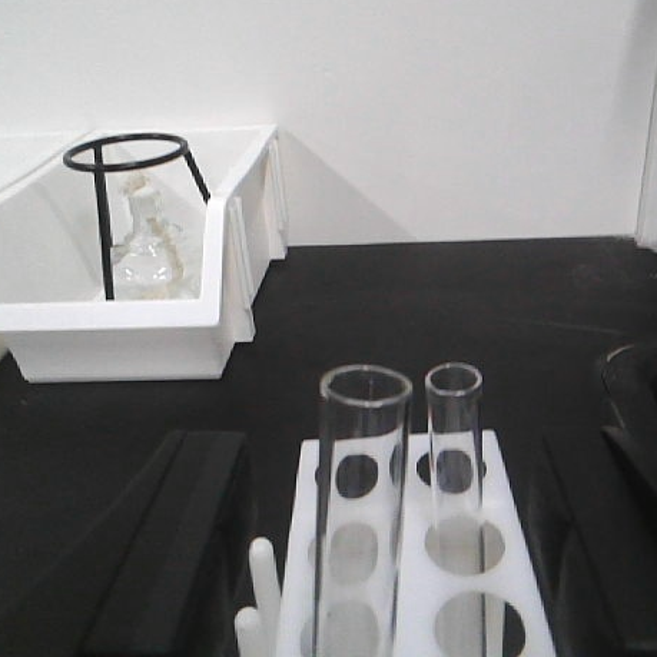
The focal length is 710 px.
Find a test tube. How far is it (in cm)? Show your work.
Pixel: (367, 398)
Opposite edges: (318, 510), (401, 512)
Size in pixels = √((401 − 318)² + (512 − 510)²) = 83 px
Actual size ≈ 1.6 cm
Depth = focal length × actual size ÷ size in pixels = 710 × 1.6 ÷ 83 = 13.7 cm
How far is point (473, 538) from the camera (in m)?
0.205
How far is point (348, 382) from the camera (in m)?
0.144
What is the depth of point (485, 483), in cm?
22.8
